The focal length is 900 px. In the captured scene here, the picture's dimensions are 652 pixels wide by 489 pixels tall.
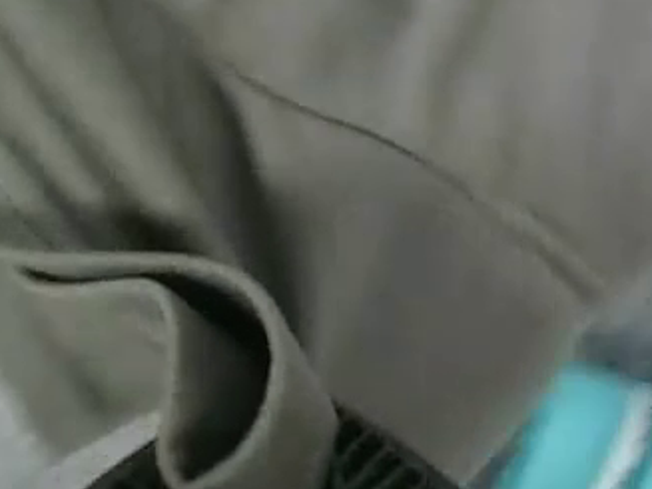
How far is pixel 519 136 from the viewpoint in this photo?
218 millimetres

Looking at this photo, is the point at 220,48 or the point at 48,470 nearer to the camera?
the point at 220,48

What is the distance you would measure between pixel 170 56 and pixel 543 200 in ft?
0.32

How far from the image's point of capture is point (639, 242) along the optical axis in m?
0.23

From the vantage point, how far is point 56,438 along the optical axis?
24.5cm

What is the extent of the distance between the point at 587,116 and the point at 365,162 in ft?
0.18

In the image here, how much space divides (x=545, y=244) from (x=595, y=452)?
0.05 metres

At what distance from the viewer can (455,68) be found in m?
0.21

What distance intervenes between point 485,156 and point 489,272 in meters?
0.03

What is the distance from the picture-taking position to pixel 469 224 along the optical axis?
0.728 ft

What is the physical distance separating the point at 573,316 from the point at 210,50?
112 mm

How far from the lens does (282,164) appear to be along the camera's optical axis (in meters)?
0.21

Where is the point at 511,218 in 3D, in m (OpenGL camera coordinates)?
(0.046, 0.006, -0.223)

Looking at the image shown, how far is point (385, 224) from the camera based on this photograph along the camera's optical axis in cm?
21.8

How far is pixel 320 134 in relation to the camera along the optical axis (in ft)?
0.70

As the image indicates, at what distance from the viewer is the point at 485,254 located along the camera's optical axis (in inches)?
8.77

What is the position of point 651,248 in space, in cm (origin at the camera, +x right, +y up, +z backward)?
(8.6, -0.1, -23.6)

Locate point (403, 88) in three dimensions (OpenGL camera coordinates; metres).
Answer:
(0.018, 0.037, -0.212)

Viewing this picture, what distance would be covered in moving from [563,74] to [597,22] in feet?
0.05

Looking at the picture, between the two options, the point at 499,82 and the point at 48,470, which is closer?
the point at 499,82
